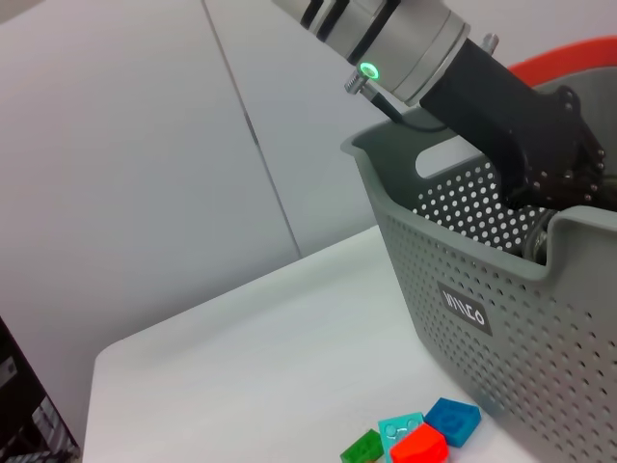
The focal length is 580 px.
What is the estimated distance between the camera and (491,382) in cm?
37.8

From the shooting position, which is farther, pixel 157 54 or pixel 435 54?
pixel 157 54

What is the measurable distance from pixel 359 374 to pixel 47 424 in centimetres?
75.0

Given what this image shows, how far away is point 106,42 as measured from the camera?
2.399 feet

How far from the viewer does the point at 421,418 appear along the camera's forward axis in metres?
0.399

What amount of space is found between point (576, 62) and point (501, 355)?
0.318m

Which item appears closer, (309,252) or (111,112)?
(111,112)

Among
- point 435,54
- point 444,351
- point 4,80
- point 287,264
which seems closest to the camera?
point 435,54

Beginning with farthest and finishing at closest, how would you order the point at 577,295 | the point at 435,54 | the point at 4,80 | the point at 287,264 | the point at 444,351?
1. the point at 287,264
2. the point at 4,80
3. the point at 444,351
4. the point at 435,54
5. the point at 577,295

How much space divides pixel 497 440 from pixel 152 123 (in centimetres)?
57.7

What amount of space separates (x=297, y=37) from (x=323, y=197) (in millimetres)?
224

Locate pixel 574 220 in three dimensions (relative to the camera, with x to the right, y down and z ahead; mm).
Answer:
(96, -5, 218)

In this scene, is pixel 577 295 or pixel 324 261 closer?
pixel 577 295

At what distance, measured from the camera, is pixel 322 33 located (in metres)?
0.373

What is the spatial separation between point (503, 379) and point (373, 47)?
220 millimetres

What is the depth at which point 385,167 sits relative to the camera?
20.04 inches

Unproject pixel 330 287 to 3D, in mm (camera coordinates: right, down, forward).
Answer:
(19, 65, 712)

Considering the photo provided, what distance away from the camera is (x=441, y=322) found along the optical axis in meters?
0.425

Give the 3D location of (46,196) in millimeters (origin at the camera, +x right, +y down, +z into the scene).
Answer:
(-350, -50, 771)

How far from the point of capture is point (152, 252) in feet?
2.701

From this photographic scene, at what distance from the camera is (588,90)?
528 millimetres

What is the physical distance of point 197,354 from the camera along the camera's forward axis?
2.218 feet

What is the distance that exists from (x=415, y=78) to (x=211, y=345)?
42.8 centimetres
